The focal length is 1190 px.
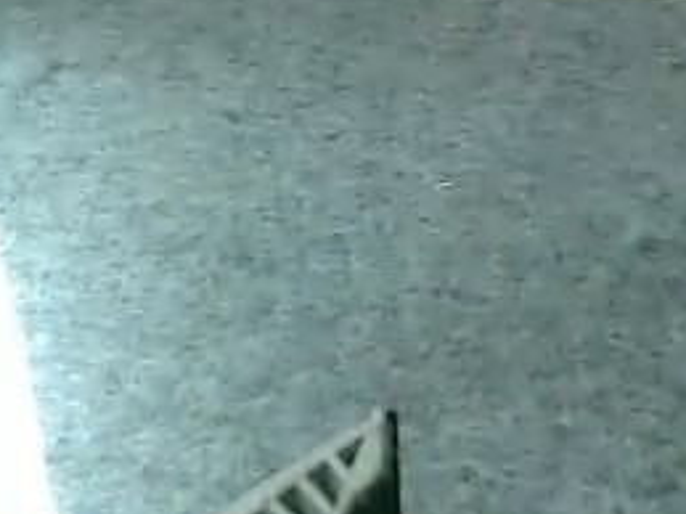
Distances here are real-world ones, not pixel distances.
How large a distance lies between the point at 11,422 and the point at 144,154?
14.2cm

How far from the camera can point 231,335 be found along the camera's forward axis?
41.2 centimetres

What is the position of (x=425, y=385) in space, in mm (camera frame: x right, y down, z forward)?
(26, 41, 385)

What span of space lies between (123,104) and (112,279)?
114 millimetres

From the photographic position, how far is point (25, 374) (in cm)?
40.6

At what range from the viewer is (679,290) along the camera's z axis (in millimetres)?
408

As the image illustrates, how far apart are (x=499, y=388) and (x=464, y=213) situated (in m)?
0.09

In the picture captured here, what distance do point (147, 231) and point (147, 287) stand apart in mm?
32

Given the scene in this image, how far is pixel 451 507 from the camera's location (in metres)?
0.35

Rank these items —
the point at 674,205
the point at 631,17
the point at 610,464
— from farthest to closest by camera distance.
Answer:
the point at 631,17 → the point at 674,205 → the point at 610,464

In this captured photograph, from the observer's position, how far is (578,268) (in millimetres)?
422

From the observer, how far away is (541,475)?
35.2 cm

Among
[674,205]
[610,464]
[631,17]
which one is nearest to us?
[610,464]

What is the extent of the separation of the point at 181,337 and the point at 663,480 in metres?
0.17

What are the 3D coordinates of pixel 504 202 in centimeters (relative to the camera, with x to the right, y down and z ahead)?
(6.2, -2.1, 45.6)

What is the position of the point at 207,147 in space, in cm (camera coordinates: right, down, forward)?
(-5.4, -4.5, 49.8)

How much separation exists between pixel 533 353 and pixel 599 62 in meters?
0.19

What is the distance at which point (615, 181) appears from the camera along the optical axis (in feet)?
1.51

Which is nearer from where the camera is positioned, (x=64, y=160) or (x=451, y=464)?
(x=451, y=464)

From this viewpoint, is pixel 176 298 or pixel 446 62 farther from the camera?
pixel 446 62

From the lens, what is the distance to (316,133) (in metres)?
0.50

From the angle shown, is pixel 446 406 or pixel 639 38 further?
pixel 639 38

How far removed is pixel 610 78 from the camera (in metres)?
0.52
